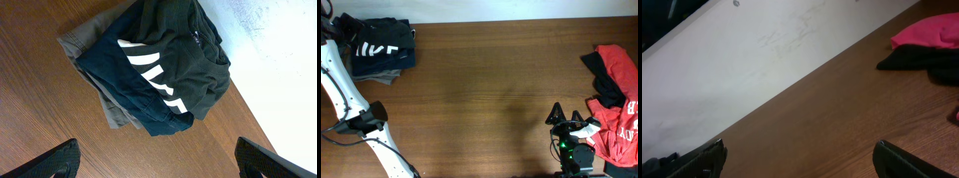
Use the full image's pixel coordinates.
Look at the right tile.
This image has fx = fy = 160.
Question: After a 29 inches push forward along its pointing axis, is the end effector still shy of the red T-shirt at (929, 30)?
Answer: Nope

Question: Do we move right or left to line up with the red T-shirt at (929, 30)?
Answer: Right

